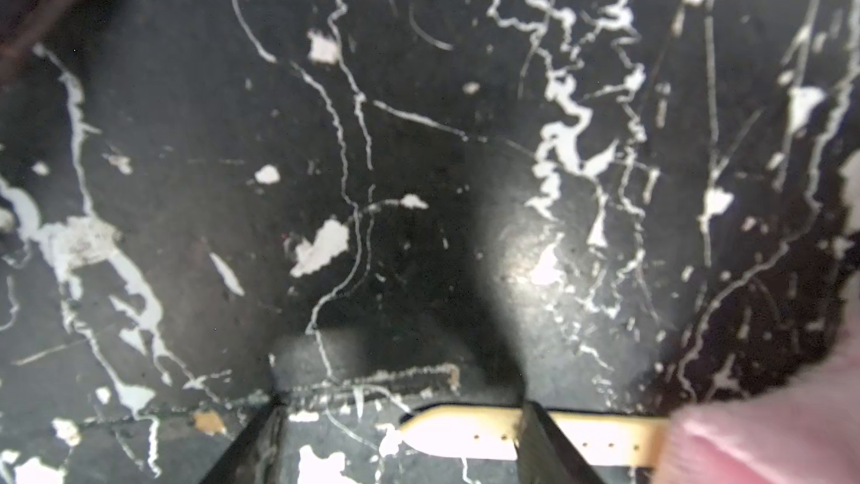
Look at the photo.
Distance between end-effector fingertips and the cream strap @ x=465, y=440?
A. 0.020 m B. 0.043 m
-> A
